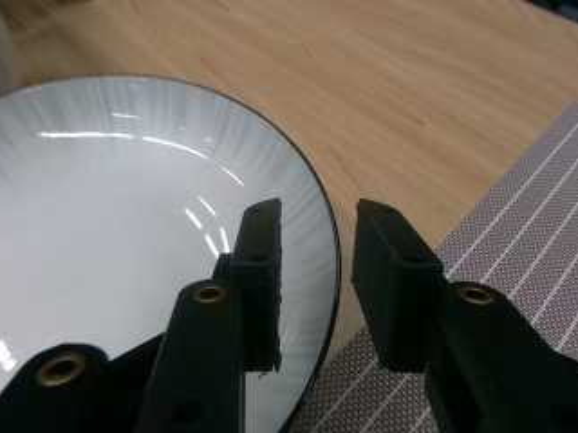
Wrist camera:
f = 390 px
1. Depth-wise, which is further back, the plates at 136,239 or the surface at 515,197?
surface at 515,197
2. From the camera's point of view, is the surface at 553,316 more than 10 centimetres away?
yes
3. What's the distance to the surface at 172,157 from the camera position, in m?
0.189
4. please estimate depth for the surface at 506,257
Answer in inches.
7.5
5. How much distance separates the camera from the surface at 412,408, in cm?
15.0
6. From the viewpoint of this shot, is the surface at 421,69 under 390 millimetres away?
yes
